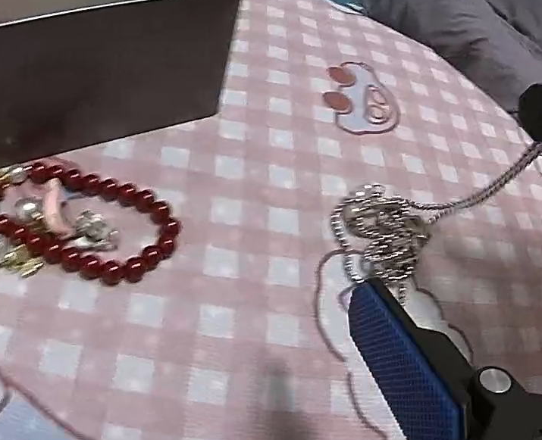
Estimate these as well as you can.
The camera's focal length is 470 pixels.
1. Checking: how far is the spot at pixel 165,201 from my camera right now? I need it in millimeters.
176 millimeters
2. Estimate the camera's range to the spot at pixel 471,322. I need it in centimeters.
18.7 centimeters
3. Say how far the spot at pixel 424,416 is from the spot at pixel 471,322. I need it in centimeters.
11.7 centimeters
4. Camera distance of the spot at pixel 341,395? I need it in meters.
0.154 meters
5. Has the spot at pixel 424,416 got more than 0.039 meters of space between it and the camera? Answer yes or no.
yes
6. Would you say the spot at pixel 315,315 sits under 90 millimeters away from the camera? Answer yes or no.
no
